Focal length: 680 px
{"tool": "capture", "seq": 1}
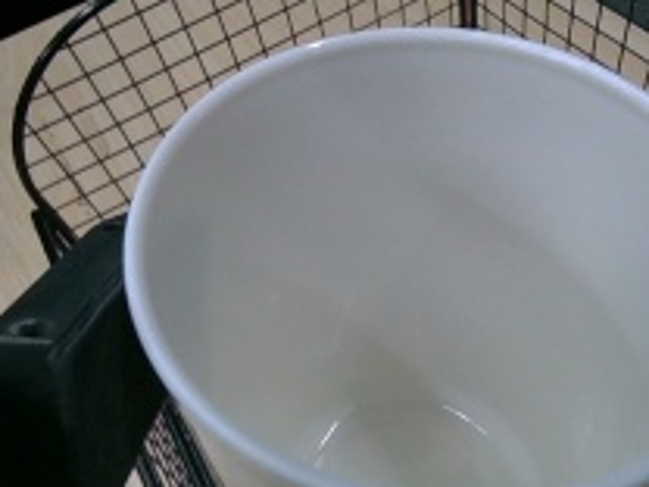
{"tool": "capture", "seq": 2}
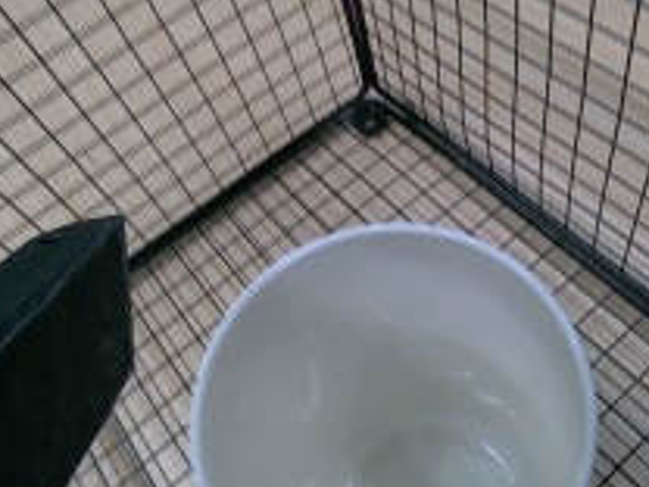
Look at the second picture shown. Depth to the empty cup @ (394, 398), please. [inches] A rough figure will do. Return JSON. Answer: {"value_in": 8}
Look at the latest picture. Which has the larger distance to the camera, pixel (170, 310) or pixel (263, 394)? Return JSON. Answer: {"value": "pixel (170, 310)"}
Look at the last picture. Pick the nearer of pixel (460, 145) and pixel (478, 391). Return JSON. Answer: {"value": "pixel (478, 391)"}
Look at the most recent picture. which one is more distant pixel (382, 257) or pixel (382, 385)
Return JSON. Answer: {"value": "pixel (382, 385)"}
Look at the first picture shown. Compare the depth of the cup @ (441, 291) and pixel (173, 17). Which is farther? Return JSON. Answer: {"value": "pixel (173, 17)"}
